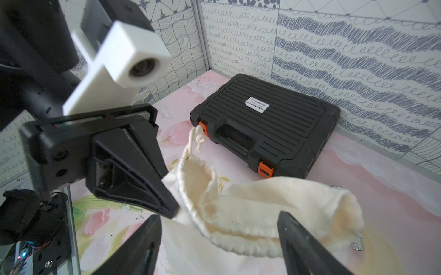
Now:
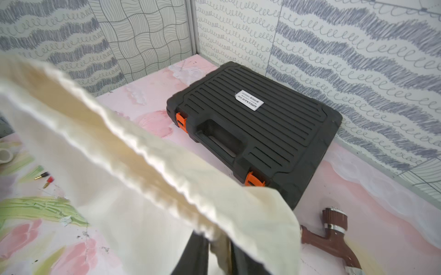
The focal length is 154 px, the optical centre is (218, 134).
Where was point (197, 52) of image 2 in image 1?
[210, 68]
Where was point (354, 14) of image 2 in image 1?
[336, 26]
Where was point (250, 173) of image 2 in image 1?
[261, 162]
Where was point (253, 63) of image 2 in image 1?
[259, 72]
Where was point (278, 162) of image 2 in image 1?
[283, 152]
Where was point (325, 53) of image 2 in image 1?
[318, 58]
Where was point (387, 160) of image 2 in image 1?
[389, 144]
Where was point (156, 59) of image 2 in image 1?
[176, 79]
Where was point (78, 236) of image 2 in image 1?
[137, 218]
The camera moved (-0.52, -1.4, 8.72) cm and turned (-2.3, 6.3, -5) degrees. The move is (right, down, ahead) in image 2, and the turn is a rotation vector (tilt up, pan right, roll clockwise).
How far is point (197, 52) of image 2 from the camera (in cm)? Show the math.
Match in image 1: (210, 68)
Lens distortion: small, but non-square pixels can throw off triangulation
Depth by eye ≈ 75.2 cm
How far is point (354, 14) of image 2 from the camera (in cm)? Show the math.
Match in image 1: (336, 26)
Lens distortion: small, but non-square pixels can throw off triangulation
Depth by eye ≈ 29.4 cm
